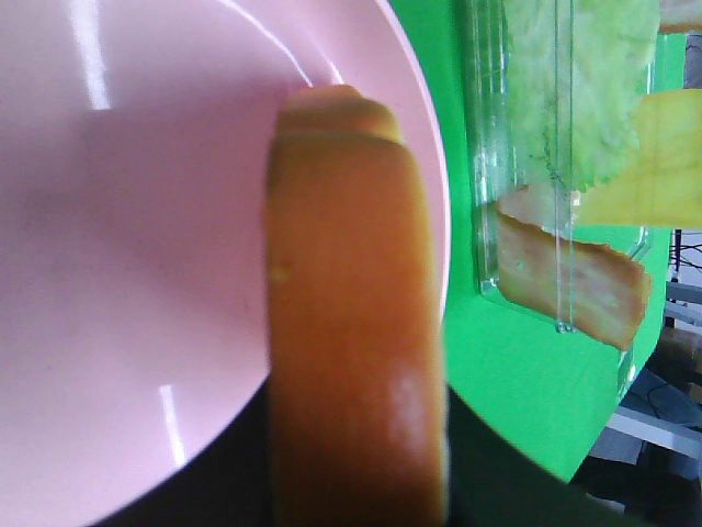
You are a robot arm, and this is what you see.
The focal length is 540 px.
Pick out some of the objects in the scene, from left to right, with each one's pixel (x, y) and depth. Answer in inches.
pink plate: [135, 135]; 5.3 in
clear plastic container: [499, 170]; 10.4 in
green lettuce leaf: [614, 41]; 7.5 in
yellow cheese slice: [661, 184]; 12.6 in

